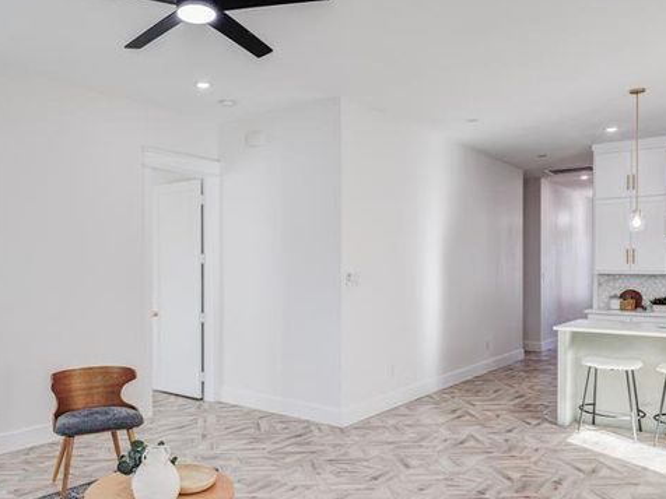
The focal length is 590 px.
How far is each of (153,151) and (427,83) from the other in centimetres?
250

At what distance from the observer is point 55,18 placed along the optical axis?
11.2ft

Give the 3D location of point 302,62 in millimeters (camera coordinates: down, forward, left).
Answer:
(-1377, 4367, 241)

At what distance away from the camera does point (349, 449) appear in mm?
4585

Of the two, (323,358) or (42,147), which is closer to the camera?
(42,147)

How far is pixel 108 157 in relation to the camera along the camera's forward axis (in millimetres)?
4942

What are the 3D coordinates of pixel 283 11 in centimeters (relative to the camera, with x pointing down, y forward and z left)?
(-140, 349, 31)

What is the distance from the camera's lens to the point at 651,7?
145 inches

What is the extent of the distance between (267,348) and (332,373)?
2.52ft

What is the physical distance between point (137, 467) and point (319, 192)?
3410mm

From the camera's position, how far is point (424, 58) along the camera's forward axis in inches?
172

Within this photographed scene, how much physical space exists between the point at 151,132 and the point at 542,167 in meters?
6.15

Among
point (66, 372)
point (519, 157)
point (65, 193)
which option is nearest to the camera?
point (66, 372)

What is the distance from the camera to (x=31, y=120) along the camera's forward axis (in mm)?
4380

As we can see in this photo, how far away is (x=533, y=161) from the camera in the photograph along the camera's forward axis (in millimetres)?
8709

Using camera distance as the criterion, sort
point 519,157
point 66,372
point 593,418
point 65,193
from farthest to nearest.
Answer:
point 519,157 > point 593,418 > point 65,193 > point 66,372

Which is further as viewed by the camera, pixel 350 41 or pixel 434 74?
pixel 434 74

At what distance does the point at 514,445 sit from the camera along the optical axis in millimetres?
4860

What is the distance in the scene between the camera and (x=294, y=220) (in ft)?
18.2

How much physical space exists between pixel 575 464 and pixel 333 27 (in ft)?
11.5

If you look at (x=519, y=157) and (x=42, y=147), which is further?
(x=519, y=157)

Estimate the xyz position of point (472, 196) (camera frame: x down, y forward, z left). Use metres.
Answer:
(-0.66, 7.66, -1.71)

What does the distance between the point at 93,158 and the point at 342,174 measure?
2170 millimetres
